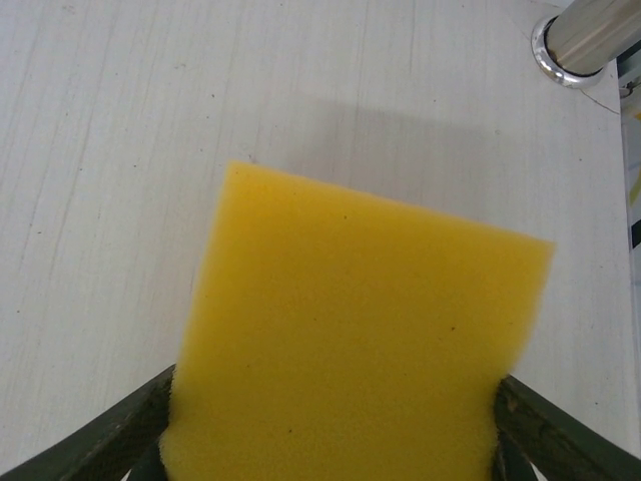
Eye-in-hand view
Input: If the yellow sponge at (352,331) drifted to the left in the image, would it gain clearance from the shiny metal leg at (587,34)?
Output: yes
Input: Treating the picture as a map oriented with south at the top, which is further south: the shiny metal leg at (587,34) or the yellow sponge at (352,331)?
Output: the shiny metal leg
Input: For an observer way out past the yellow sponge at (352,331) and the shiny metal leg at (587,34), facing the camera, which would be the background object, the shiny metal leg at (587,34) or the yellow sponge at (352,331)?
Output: the yellow sponge
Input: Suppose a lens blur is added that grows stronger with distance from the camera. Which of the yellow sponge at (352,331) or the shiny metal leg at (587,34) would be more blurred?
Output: the shiny metal leg
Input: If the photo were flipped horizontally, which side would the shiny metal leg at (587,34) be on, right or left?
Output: left
